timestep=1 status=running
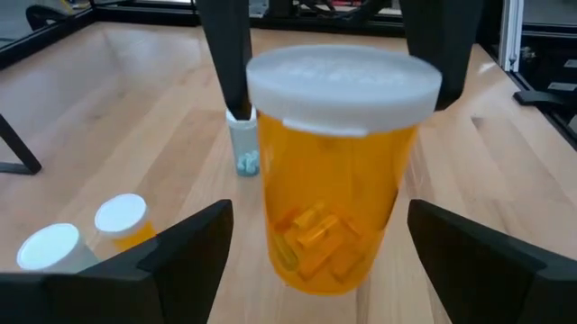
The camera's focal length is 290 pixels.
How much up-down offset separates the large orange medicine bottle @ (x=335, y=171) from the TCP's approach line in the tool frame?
Up: 3 cm
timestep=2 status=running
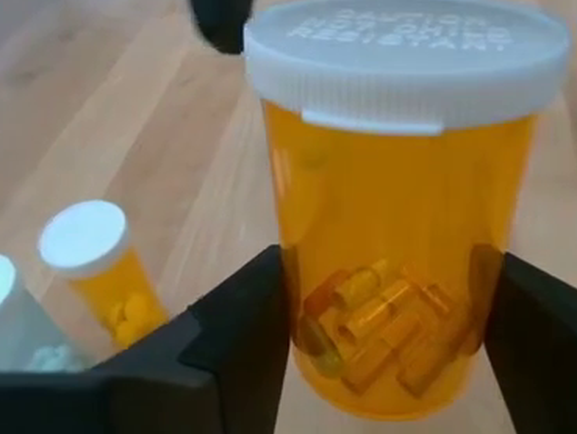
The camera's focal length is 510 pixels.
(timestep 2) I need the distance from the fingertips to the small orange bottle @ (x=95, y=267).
9 cm
